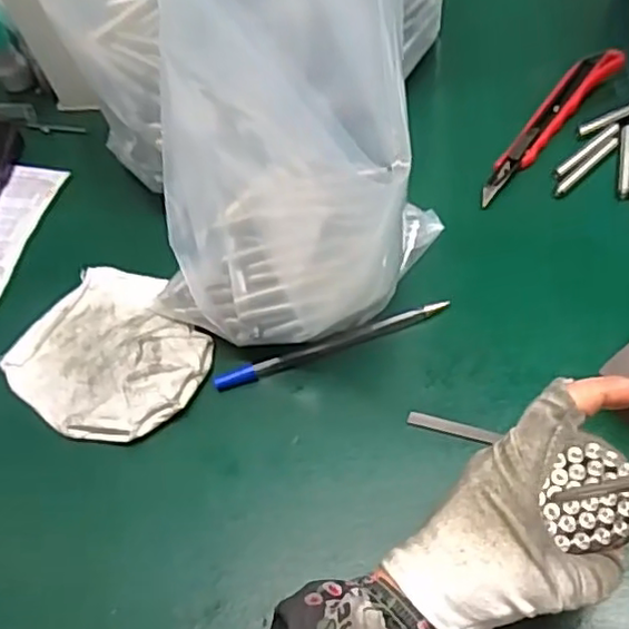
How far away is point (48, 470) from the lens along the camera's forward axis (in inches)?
15.55

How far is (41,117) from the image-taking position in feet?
1.923

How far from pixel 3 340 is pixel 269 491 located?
0.200 metres

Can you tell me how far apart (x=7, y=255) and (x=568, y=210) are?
1.211ft

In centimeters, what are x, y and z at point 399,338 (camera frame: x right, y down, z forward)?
(5.1, 1.7, 40.5)

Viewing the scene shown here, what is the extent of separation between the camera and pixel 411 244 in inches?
17.10

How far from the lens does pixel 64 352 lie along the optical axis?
439 millimetres

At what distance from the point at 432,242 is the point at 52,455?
0.259m

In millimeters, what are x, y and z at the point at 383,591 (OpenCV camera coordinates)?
(28, 112, 257)

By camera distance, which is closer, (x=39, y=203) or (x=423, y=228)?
(x=423, y=228)

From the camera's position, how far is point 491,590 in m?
0.250

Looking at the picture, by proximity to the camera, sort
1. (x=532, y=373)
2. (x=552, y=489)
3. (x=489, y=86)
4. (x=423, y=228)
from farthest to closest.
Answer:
(x=489, y=86) > (x=423, y=228) > (x=532, y=373) > (x=552, y=489)

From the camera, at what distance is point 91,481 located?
38.7cm

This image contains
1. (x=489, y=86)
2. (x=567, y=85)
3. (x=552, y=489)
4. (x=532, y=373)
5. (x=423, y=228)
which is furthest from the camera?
(x=489, y=86)

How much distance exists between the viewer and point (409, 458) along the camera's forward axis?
354mm

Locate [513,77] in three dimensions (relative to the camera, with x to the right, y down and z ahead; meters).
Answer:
(0.162, -0.178, 0.584)

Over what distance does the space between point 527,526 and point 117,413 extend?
23.8 cm

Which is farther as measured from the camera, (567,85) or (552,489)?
(567,85)

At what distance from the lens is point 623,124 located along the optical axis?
1.560 ft

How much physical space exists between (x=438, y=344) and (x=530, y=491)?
0.492 feet

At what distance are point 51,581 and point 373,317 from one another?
229 mm

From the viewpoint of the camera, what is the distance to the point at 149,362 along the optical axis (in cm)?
40.6
